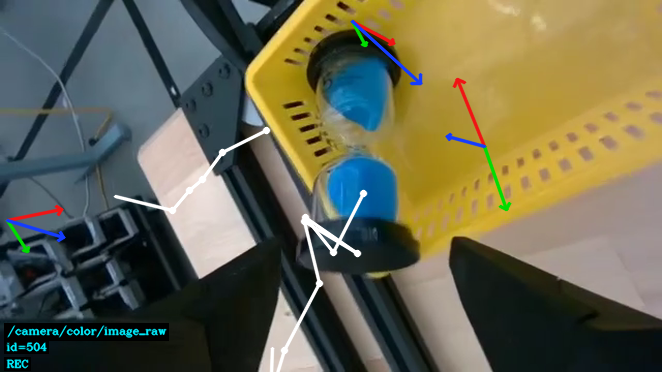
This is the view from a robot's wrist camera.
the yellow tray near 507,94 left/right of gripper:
right
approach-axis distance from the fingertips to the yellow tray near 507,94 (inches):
2.4
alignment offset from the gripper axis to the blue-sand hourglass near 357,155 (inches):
left 0.0, up 0.8
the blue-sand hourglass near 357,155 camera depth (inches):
5.5
